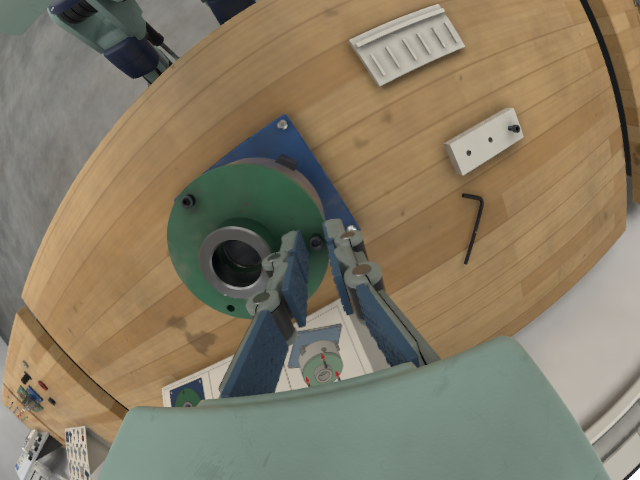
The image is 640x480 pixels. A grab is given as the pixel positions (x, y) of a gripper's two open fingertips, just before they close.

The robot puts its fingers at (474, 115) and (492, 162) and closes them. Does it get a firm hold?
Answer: Yes

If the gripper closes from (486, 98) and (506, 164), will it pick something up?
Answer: Yes

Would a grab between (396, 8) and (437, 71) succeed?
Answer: Yes

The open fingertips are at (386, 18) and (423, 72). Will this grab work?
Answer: Yes

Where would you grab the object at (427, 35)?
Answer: [[392, 10], [423, 78]]

